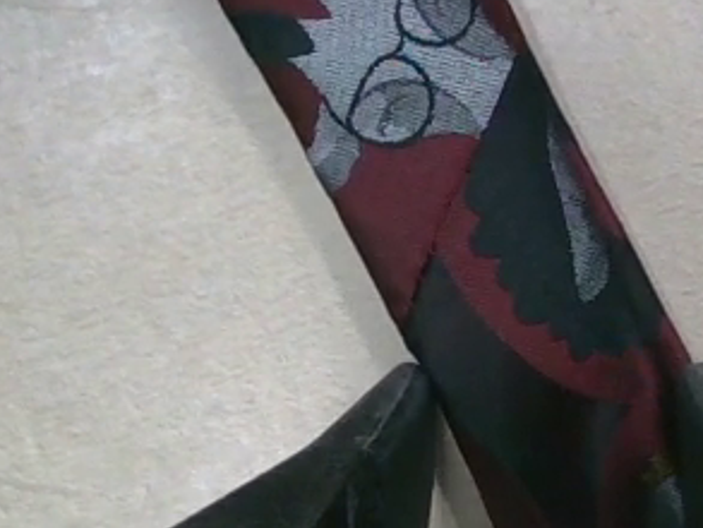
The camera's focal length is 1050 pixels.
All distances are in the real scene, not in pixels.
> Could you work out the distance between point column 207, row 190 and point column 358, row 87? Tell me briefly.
approx 3.1 centimeters
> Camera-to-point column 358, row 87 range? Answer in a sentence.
I'd say 14.4 centimeters.
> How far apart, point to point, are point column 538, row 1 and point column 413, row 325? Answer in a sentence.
My estimate is 5.1 centimeters.
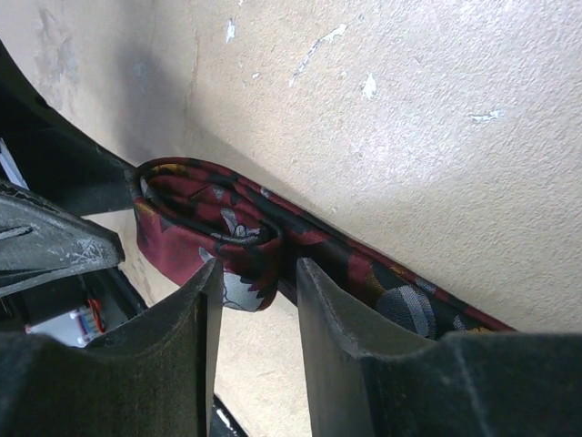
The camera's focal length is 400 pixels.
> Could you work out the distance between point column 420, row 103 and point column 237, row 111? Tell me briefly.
approx 8.4 centimeters
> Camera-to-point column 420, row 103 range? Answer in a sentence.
I'd say 11.9 centimeters.
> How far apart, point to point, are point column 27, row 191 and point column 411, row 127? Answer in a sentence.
My estimate is 14.3 centimeters.
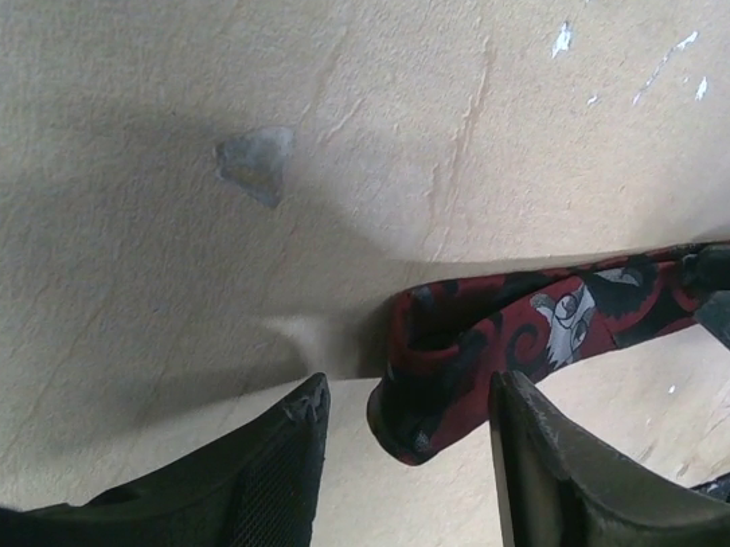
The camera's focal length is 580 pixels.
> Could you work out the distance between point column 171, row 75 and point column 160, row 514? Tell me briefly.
approx 7.7 centimeters
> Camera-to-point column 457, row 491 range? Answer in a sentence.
I'd say 22.3 centimeters.
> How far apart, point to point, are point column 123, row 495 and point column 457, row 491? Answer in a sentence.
My estimate is 17.0 centimeters.
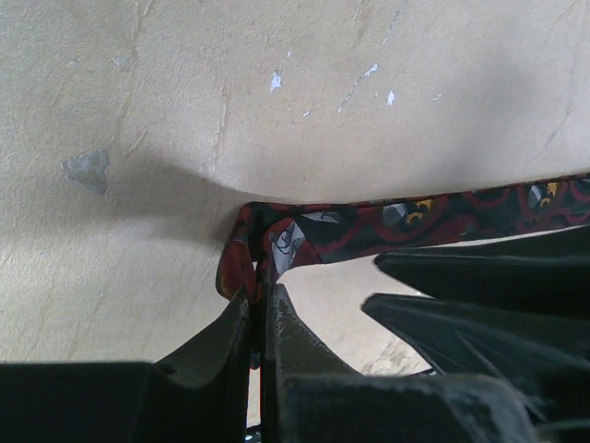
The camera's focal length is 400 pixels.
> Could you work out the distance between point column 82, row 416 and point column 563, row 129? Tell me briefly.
approx 38.6 centimeters
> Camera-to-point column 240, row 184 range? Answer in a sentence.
I'd say 18.5 centimeters.
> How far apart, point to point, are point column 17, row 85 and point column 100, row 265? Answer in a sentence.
My estimate is 7.5 centimeters.
